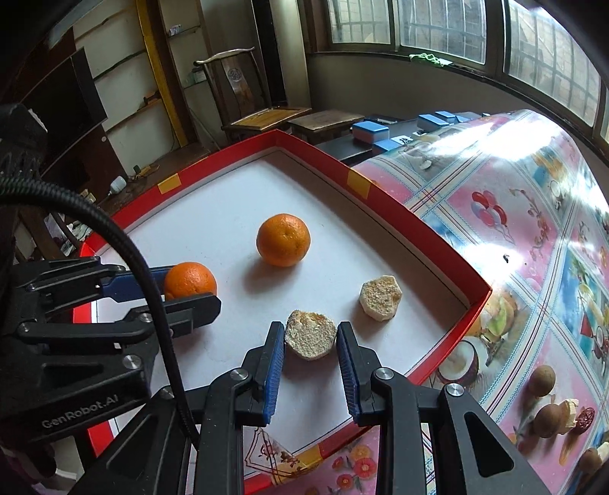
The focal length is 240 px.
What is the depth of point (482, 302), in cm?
10.4
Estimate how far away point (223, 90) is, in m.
1.07
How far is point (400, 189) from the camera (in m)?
0.19
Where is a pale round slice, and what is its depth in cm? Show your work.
Pixel: (309, 332)
Edges: (304, 359), (315, 313)
Size in the image = sqrt((315 - 304)^2 + (359 - 313)^2) = 47 px
True size ≈ 2.4 cm
Distance = focal length * true size / size in the image = 240 * 2.4 / 47 = 12.3 cm
